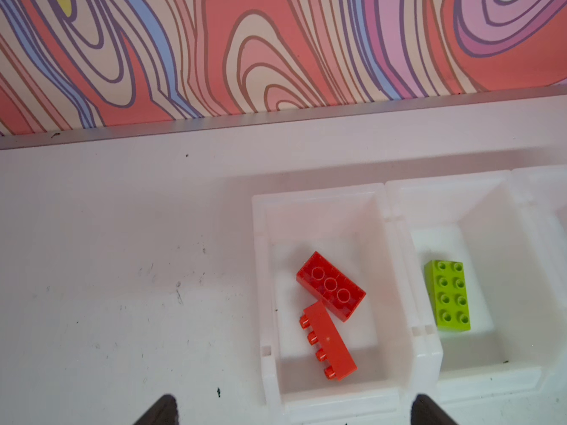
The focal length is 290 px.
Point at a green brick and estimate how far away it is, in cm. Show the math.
Location: (448, 295)
Opposite edges: (442, 260), (452, 331)
Apparent size = √((452 - 442)² + (331 - 260)²) = 72 px
Physical size ≈ 6.6 cm
Depth = focal length · physical size / apparent size = 290 · 6.6 / 72 = 26.6 cm
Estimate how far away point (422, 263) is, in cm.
31.4
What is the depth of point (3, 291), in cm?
30.2
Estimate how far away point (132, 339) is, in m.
0.286
